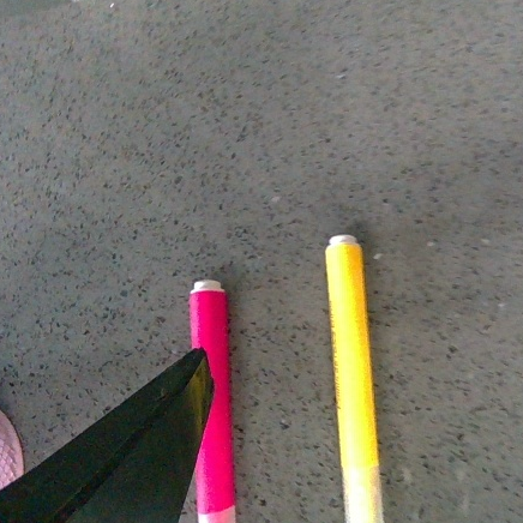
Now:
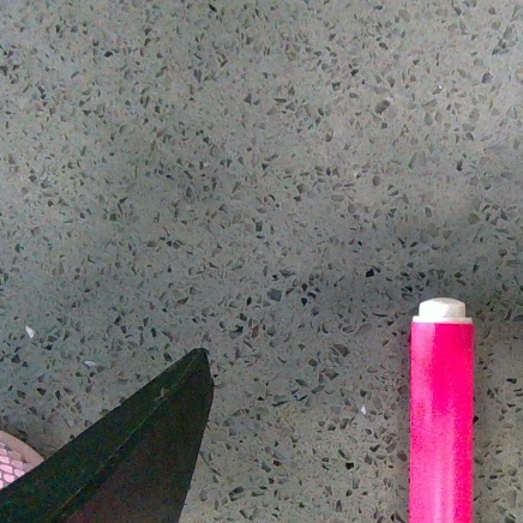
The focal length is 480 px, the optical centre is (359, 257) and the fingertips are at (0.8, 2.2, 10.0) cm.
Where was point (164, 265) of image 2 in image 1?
[63, 286]
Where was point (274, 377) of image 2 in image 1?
[125, 340]
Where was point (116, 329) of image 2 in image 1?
[37, 326]
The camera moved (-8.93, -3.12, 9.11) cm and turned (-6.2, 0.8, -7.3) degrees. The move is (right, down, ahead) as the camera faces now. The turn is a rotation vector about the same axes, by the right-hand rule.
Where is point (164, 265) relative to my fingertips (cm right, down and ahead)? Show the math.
In image 1: (63, 286)
Lens distortion: small
Corrected for the turn = (63, 286) rotated by (6.2, -0.8, 7.3) degrees = (55, 195)
Disparity in x = 55 - 164 = -109 px
Pixels from centre = 55 - 359 = -304 px
Depth = (focal length * move right - pixels from centre * move ahead) / disparity = (480 * (-8.93) - (-304) * 9.11) / (-109) = (-4286.4 - (-2769.44)) / (-109) = -1516.96 / (-109) = 13.9 cm
Right of the camera = (x - centre x) * depth / focal length = (164 - 359) * 13.9 / 480 = -5.6 cm
Down from the camera = (y - centre y) * depth / focal length = (265 - 257) * 13.9 / 480 = 0.2 cm
Offset = (right, down, depth) - fingertips = (-5.6, 0.2, 13.9) - (0.8, 2.2, 10.0) = (-6.4, -2.0, 3.9) cm
Between the fingers? no
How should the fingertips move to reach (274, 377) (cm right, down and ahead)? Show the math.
In image 1: (125, 340)
Lens distortion: small
Corrected for the turn = (125, 340) rotated by (6.2, -0.8, 7.3) degrees = (114, 257)
Disparity in x = 114 - 274 = -160 px
Pixels from centre = 114 - 359 = -245 px
Depth = (focal length * move right - pixels from centre * move ahead) / disparity = (480 * (-8.93) - (-245) * 9.11) / (-160) = (-4286.4 - (-2231.95)) / (-160) = -2054.45 / (-160) = 12.8 cm
Right of the camera = (x - centre x) * depth / focal length = (274 - 359) * 12.8 / 480 = -2.3 cm
Down from the camera = (y - centre y) * depth / focal length = (377 - 257) * 12.8 / 480 = 3.2 cm
Offset = (right, down, depth) - fingertips = (-2.3, 3.2, 12.8) - (0.8, 2.2, 10.0) = (-3.1, 1.0, 2.8) cm
Between the fingers? no
